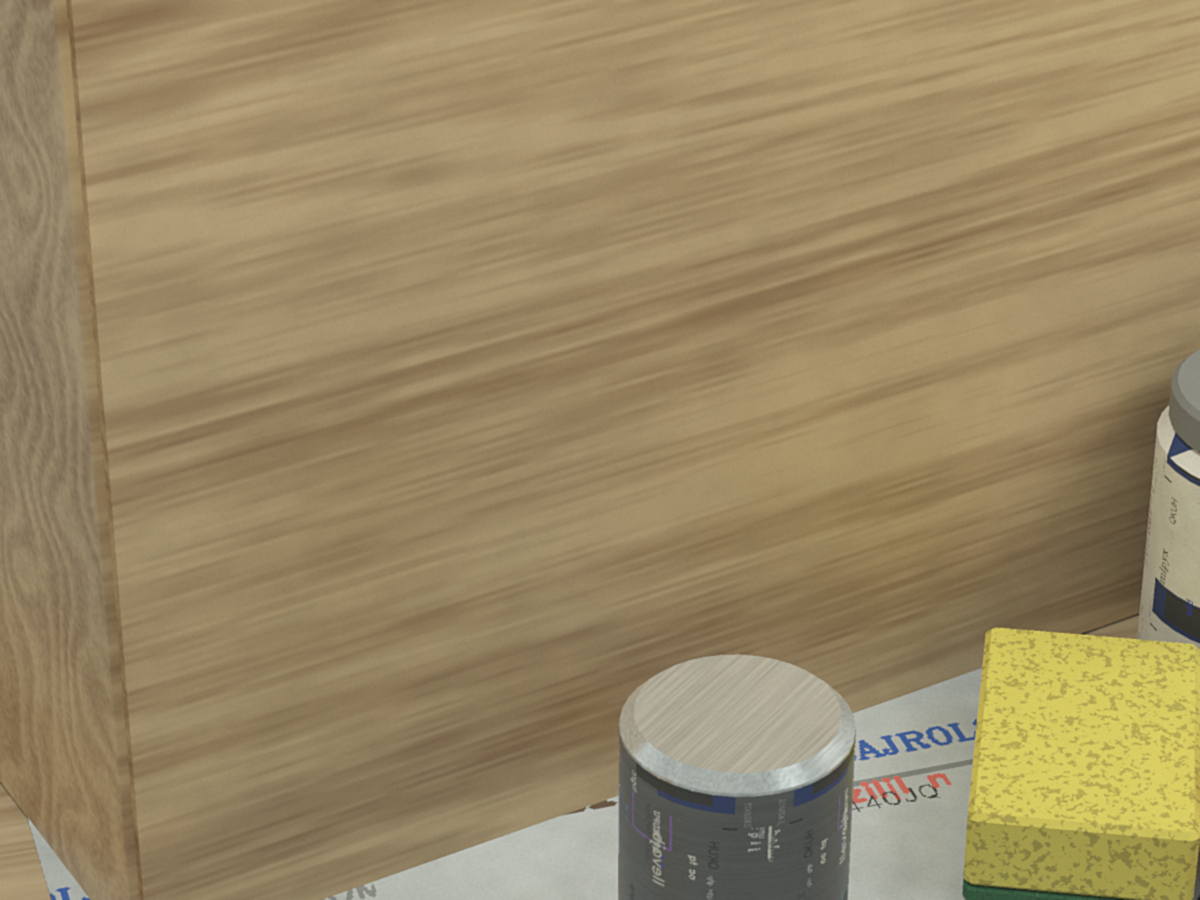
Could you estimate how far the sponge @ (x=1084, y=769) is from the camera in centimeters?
109.5 centimetres
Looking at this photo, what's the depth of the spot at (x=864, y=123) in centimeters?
106.6 centimetres
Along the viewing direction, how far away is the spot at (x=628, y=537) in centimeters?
109.1 centimetres
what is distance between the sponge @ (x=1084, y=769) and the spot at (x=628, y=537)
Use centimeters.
16.2 centimetres
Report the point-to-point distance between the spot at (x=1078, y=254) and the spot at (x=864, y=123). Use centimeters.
11.2 centimetres
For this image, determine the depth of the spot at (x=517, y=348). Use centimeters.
103.4 centimetres
